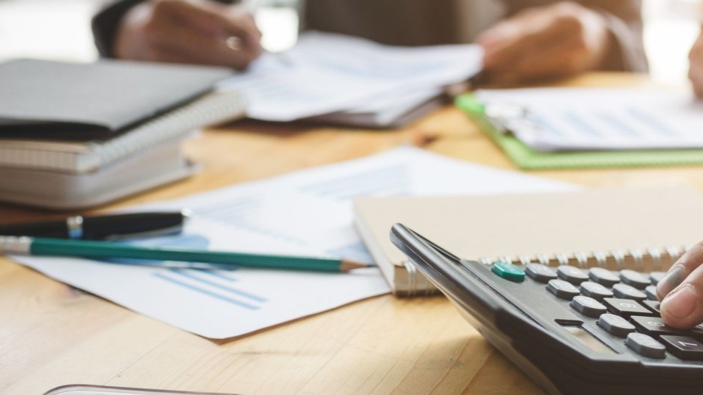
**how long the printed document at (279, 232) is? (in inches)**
10.4in

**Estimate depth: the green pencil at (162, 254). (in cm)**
48.6cm

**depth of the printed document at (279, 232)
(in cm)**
53.8cm

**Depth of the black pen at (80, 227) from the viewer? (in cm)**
51.7cm

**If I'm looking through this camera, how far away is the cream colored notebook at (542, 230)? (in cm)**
50.6cm

